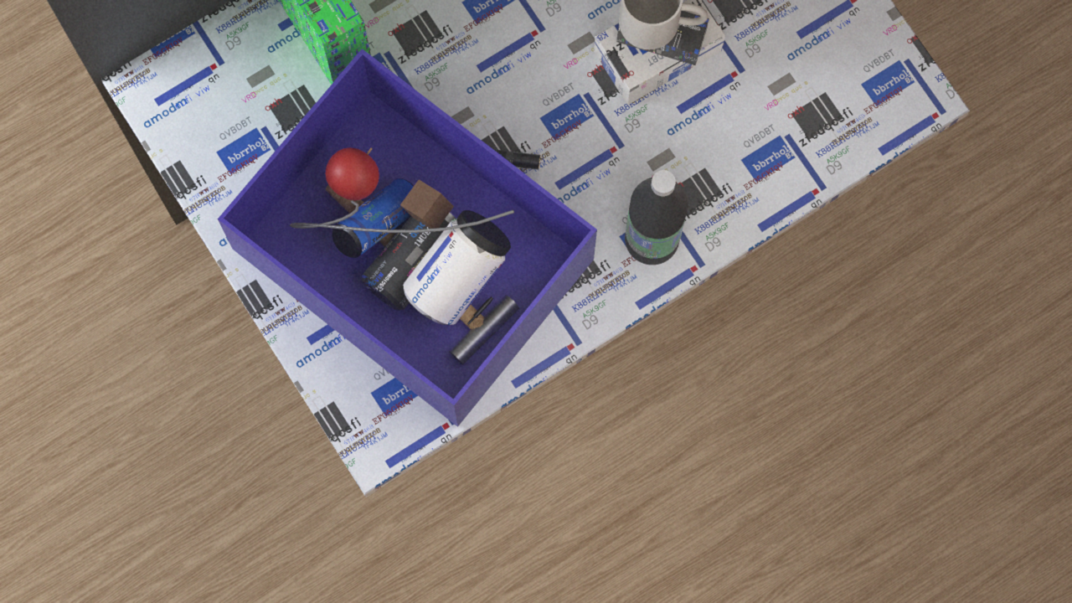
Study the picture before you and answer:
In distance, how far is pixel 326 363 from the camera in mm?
3362

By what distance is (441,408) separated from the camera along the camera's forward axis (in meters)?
3.291

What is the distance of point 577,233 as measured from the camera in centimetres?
329.9

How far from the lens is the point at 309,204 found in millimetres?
3407

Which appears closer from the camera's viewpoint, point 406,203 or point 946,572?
point 406,203

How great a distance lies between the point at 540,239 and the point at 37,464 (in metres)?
1.195

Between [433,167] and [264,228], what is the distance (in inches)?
9.82

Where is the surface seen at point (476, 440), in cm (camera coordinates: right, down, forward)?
(-10.0, 23.5, 416.6)

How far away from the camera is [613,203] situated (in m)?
3.412

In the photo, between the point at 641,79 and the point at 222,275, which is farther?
the point at 222,275

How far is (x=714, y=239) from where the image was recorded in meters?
3.401

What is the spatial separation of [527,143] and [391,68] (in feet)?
0.723

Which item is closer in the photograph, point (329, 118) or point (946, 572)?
point (329, 118)

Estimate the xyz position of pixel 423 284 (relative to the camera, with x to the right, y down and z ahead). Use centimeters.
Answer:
(-14.9, -2.3, 325.2)

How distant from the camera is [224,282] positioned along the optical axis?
4.223 meters

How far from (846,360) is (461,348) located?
42.04 inches

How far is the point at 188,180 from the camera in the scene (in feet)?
11.212
